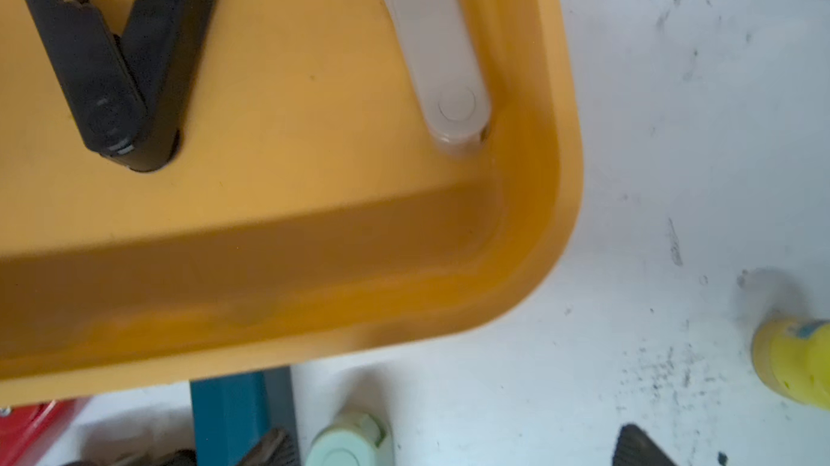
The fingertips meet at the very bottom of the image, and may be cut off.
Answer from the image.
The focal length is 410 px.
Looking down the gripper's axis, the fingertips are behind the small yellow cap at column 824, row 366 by 2.0in.
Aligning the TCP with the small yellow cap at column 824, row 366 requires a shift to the right.
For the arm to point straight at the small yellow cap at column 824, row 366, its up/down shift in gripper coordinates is 1.1in down.
